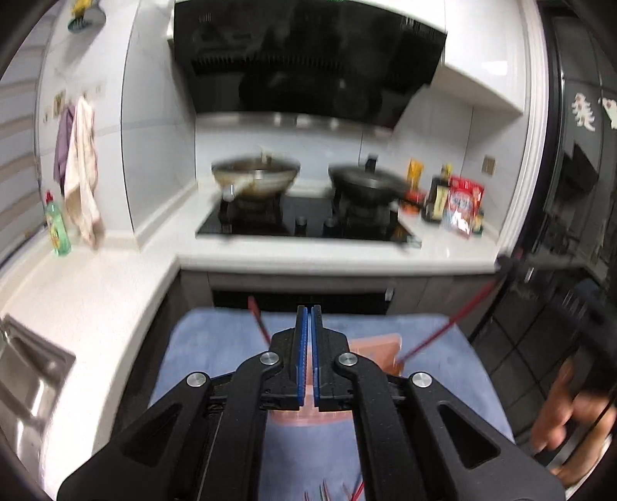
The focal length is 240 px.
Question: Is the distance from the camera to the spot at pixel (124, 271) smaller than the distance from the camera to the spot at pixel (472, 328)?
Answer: Yes.

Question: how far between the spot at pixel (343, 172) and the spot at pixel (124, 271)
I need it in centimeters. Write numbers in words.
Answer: Seventy-six centimetres.

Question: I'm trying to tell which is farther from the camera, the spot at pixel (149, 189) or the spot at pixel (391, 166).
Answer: The spot at pixel (391, 166).

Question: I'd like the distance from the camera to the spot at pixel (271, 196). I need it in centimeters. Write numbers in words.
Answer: Seventy-eight centimetres.

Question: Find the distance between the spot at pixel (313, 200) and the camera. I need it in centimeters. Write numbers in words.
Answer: One hundred three centimetres.

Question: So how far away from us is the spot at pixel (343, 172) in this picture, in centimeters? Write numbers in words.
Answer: Eighty centimetres.

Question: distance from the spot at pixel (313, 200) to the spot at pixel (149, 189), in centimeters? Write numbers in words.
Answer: Sixty-seven centimetres.

